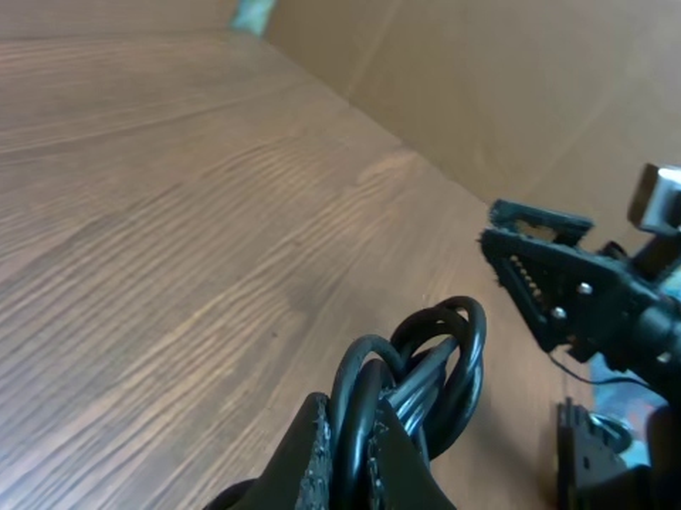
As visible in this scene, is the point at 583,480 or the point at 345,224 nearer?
the point at 583,480

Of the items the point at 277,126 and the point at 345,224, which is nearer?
the point at 345,224

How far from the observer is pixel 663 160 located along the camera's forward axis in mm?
714

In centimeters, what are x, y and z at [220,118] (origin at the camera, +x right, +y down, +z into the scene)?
(-15.7, -18.0, 61.1)

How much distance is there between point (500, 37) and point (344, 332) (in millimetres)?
577

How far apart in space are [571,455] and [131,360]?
0.417 meters

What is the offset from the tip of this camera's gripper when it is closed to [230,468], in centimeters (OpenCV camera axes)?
(-7.5, 10.8, 21.3)

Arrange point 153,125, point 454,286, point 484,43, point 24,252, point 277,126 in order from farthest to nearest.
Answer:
point 484,43, point 277,126, point 454,286, point 153,125, point 24,252

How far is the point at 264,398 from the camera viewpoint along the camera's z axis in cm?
35.6

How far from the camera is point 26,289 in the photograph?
32.6 cm

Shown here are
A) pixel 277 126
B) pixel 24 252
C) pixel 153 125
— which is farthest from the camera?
pixel 277 126

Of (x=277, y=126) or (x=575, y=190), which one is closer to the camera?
(x=277, y=126)

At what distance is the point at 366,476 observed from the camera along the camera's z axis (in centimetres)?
7.3

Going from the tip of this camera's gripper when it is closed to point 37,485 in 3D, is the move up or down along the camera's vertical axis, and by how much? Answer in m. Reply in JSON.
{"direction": "down", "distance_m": 0.091}

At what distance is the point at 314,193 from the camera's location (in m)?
0.596

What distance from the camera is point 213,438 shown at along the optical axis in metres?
0.316

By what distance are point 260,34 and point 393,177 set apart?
1.370 feet

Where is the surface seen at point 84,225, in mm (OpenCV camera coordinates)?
(-211, -24, 387)

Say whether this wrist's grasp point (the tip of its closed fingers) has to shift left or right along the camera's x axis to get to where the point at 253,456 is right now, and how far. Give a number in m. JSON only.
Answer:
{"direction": "left", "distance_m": 0.063}

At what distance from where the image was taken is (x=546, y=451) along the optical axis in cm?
47.0

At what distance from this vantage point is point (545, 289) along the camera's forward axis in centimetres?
28.3

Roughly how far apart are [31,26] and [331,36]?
19.14 inches

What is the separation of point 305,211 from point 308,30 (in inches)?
18.88

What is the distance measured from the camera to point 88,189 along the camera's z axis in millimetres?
416

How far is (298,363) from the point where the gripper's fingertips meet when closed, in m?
0.309

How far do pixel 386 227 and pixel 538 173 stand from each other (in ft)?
1.149

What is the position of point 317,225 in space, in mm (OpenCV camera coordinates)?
(-27, -35, 551)
